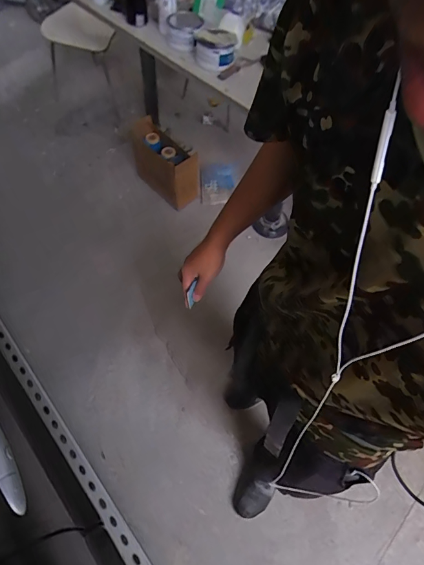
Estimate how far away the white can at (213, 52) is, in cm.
131.9
